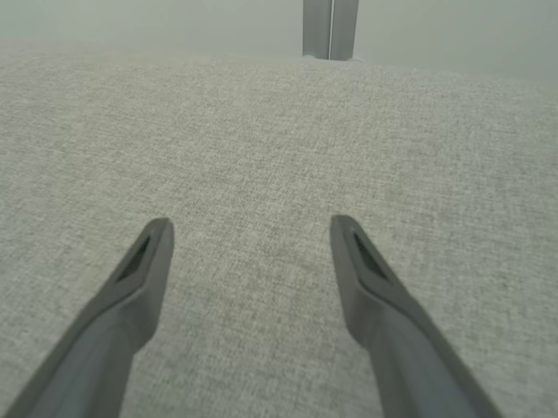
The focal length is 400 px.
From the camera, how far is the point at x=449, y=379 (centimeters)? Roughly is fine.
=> 7 cm
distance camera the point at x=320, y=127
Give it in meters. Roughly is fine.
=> 0.18 m
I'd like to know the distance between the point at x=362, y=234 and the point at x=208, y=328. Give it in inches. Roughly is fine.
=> 2 in
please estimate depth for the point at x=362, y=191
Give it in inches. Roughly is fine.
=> 6 in
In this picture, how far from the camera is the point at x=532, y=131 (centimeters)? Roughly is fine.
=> 18 cm
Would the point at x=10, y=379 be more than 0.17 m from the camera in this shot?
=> no
